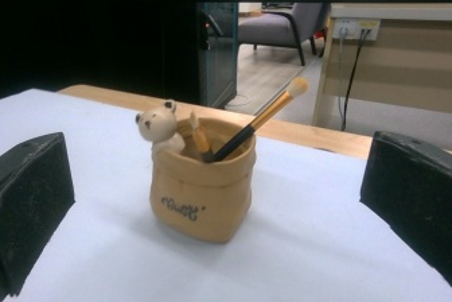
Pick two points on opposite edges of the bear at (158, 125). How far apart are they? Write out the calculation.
Actual size: about 2.9 cm
Edges: (155, 108), (164, 149)
Size in the image = sqrt((164 - 155)^2 + (149 - 108)^2) = 42 px
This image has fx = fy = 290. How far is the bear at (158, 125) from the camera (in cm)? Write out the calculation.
Distance from the camera = focal length * actual size / size in the image = 290 * 2.9 / 42 = 20.0 cm
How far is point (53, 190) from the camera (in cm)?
7.9
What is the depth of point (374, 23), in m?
1.194
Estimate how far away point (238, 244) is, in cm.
22.8
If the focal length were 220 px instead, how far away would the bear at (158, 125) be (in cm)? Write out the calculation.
Distance from the camera = focal length * actual size / size in the image = 220 * 2.9 / 42 = 15.2 cm
